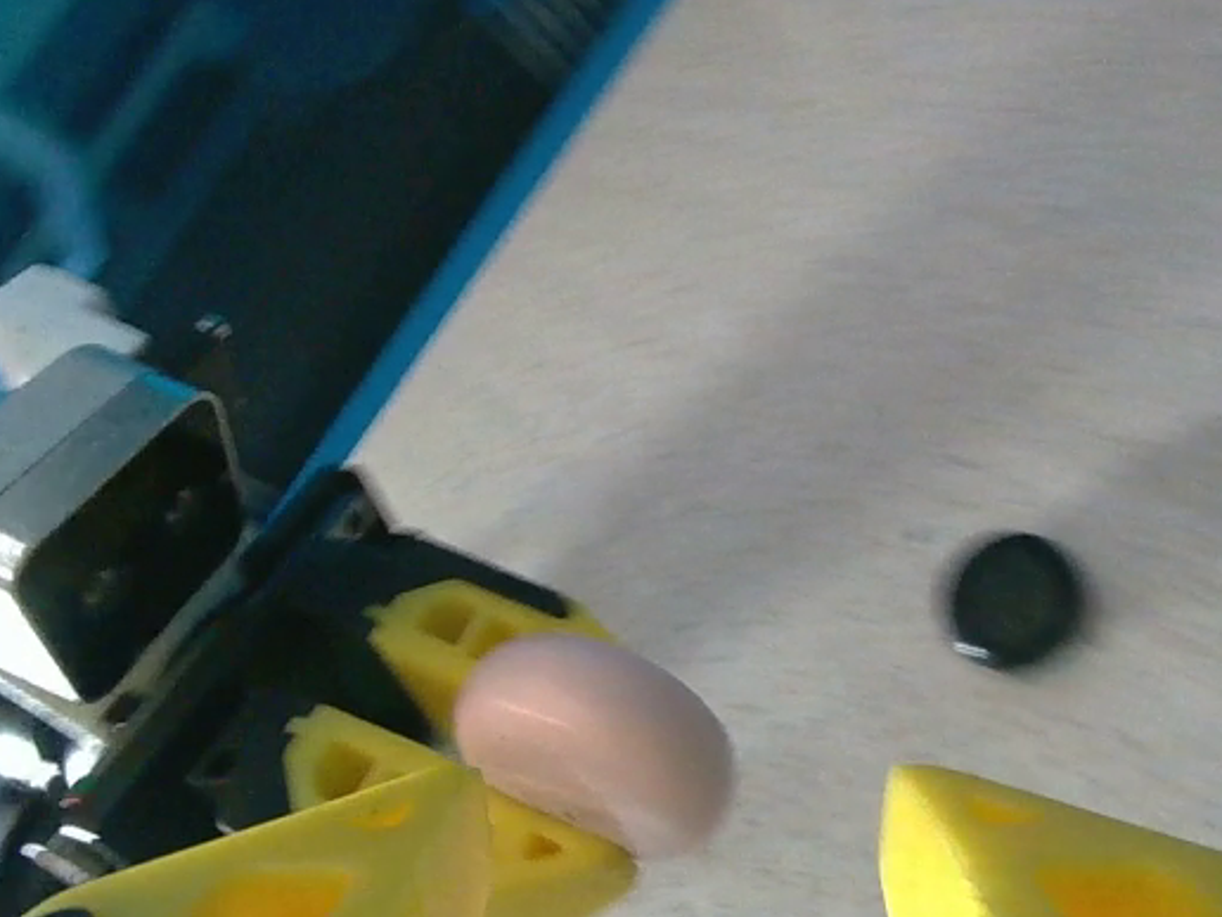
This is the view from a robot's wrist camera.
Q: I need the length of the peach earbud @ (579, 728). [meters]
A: approx. 0.047 meters
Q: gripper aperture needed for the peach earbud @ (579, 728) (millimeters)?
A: approx. 30 millimeters
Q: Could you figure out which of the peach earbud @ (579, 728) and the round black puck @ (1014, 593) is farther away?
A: the round black puck
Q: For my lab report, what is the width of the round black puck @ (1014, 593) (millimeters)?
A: approx. 45 millimeters
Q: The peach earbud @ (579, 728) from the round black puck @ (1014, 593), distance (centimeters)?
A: approx. 21.3 centimeters
